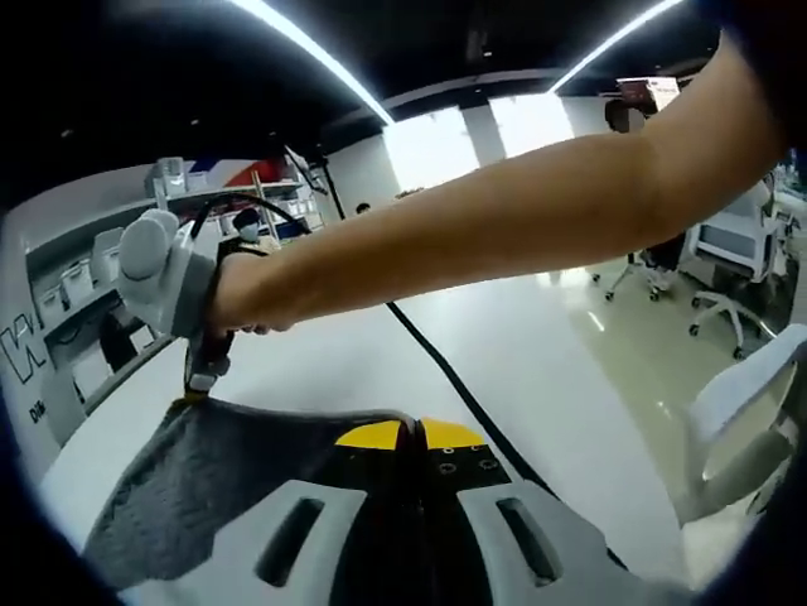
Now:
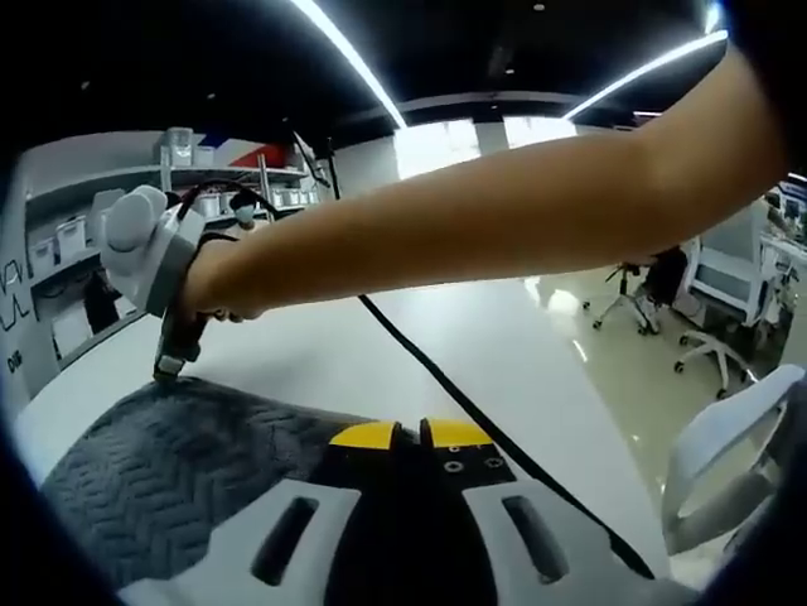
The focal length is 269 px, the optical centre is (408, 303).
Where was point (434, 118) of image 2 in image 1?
[420, 110]
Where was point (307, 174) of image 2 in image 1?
[302, 184]
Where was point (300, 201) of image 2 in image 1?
[300, 211]
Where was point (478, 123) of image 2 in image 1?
[464, 108]
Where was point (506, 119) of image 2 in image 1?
[491, 101]
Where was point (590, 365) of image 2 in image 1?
[605, 337]
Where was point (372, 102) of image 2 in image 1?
[356, 104]
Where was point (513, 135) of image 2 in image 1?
[500, 115]
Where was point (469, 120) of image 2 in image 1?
[455, 107]
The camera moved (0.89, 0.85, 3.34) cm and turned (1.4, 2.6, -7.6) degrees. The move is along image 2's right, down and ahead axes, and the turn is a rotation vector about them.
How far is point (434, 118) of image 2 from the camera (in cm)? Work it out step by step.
Match in image 1: (420, 110)
Lens distortion: too large to triangulate
Depth by eye ≈ 419.4 cm
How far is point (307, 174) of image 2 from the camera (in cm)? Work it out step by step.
Match in image 1: (302, 184)
Lens distortion: too large to triangulate
Depth by eye ≈ 374.9 cm
